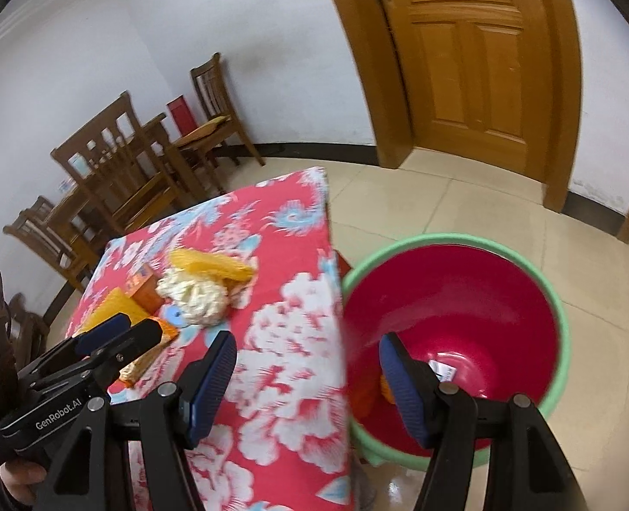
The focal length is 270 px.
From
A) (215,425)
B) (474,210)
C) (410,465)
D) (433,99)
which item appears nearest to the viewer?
(410,465)

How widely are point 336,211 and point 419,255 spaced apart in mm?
971

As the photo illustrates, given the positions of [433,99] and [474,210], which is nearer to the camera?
[474,210]

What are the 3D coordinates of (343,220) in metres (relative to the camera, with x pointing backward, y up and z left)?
(-1.191, 0.158, -0.129)

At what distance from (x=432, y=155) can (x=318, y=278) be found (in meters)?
1.38

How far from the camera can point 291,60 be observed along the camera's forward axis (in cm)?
116.3

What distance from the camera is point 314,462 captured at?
0.489ft

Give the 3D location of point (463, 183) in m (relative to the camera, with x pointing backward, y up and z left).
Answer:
(-1.103, 0.348, -0.713)

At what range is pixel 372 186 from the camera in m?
1.29

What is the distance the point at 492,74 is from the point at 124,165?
66.49 inches

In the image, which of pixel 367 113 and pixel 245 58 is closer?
pixel 367 113

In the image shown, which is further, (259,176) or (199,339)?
(259,176)

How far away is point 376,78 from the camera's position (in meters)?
1.02

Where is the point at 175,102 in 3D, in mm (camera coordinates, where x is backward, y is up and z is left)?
(-1796, 1337, 1182)

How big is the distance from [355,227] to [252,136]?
1273mm

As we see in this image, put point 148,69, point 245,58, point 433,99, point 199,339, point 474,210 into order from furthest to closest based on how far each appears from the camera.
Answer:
point 148,69, point 245,58, point 433,99, point 474,210, point 199,339

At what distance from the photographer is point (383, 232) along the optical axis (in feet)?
3.47

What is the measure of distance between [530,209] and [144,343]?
4.317ft

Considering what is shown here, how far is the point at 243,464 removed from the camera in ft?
0.52

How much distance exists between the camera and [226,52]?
132.0 cm

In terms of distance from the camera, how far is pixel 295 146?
5.611 ft

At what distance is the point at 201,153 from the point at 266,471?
1695 mm

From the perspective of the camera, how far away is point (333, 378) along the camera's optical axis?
0.19m
